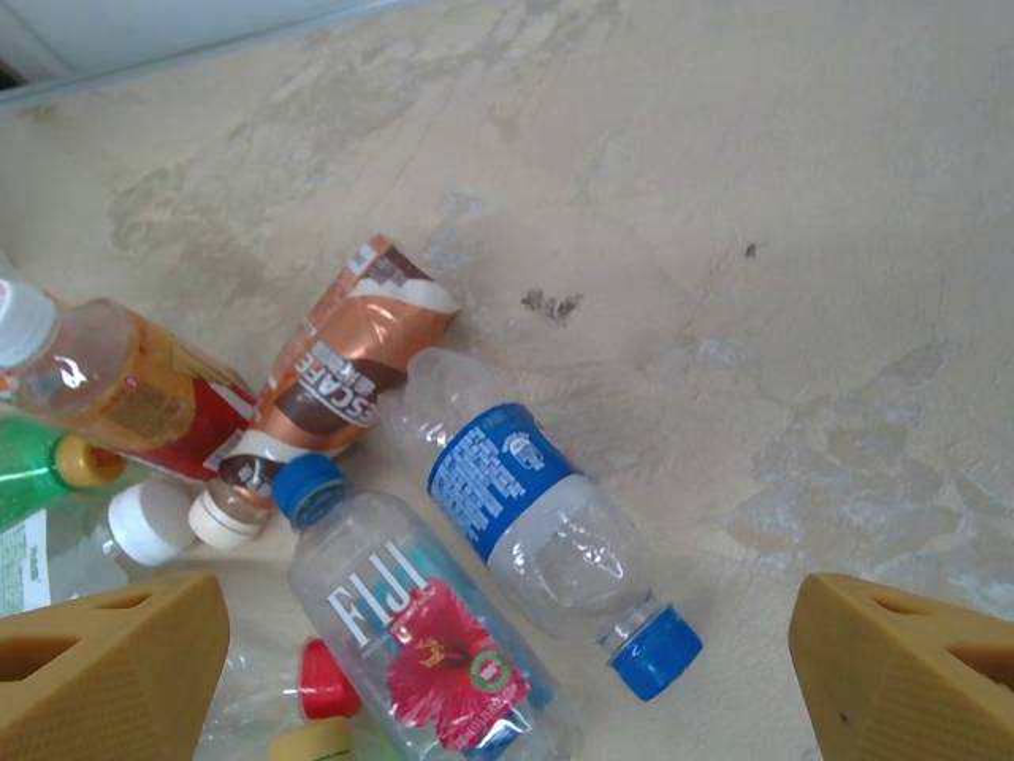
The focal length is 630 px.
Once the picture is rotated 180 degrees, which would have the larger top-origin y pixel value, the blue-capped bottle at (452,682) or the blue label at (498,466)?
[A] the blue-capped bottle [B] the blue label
[B]
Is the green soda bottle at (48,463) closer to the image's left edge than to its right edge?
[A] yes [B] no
[A]
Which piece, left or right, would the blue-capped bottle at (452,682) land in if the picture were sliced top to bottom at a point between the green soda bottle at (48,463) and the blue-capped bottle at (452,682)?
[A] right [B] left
[A]
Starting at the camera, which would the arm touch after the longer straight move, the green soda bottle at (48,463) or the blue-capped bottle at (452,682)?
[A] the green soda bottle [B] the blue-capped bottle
[A]
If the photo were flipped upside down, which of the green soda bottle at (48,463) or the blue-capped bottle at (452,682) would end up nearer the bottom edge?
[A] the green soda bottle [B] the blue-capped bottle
[A]
